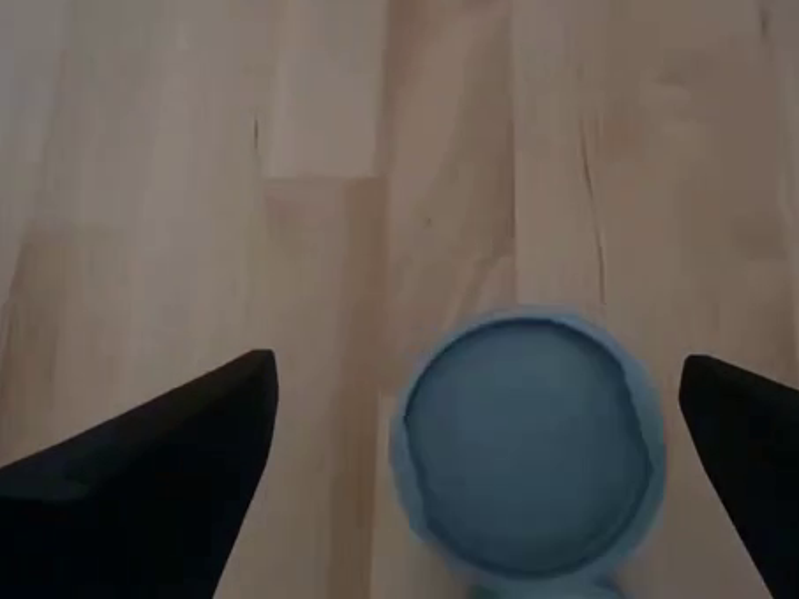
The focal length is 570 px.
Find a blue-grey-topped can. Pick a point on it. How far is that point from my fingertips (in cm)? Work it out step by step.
Where the fingertips would meet: at (494, 387), depth ≈ 11.0 cm
Blue-grey-topped can: at (526, 444), depth ≈ 14.2 cm
Forward = object depth - fingertip depth = 14.2 - 11.0 = 3.2 cm
Right of the fingertips ≈ 1.1 cm
Down from the fingertips ≈ 2.0 cm
Total distance = √(forward² + right² + down²) = √(3.2² + 1.1² + 2.0²) = 3.9 cm
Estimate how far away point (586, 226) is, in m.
0.205
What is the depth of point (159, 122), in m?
0.224
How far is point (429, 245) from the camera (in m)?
0.207
